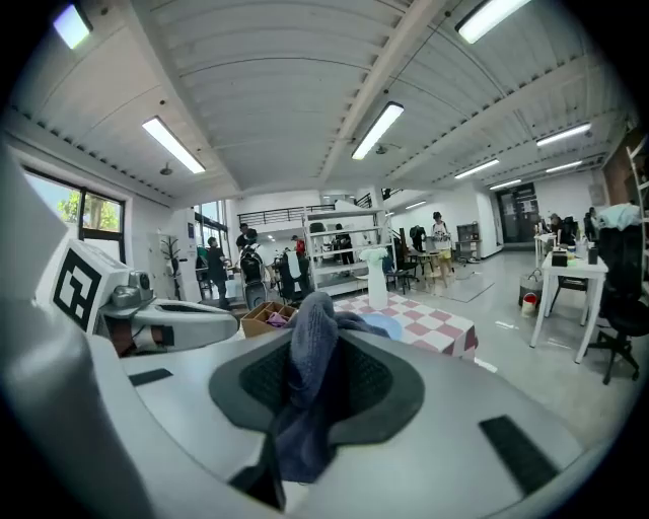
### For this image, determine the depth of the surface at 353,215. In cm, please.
353.0

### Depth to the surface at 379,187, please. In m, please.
3.820

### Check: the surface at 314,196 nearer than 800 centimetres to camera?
Yes.

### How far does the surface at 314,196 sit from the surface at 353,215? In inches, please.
67.0

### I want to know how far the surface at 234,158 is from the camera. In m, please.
2.176

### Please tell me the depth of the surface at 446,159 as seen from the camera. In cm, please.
259.4

